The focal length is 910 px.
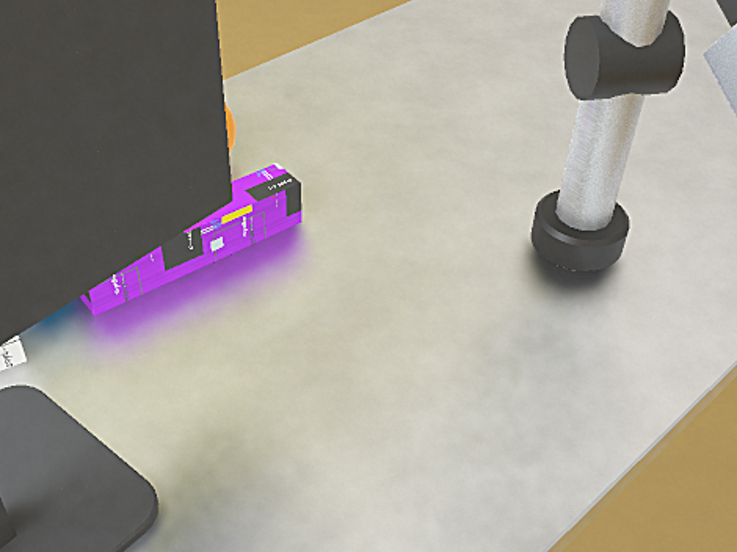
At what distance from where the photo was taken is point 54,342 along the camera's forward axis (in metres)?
0.708

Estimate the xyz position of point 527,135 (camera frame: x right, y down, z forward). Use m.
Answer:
(0.165, -0.146, 0.946)

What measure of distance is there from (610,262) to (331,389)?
27.9cm

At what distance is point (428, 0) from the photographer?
1.170 m

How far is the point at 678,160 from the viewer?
921 mm

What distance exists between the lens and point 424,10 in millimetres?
1150

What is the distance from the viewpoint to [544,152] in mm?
923

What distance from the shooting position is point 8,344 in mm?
673

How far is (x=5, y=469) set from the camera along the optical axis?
60.7 centimetres

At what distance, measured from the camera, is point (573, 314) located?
0.751m

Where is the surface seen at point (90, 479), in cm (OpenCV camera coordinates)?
(-18.7, 13.6, 60.3)

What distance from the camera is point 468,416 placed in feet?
2.188

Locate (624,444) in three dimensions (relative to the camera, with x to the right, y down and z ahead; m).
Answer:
(0.185, 0.122, 0.653)
